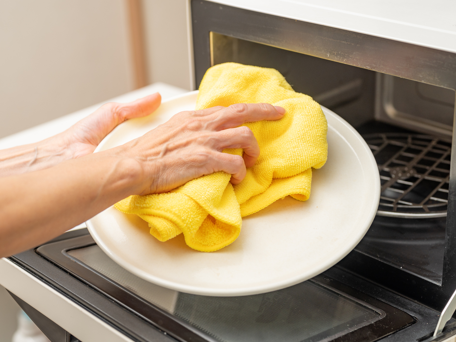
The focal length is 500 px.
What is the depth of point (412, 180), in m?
0.745
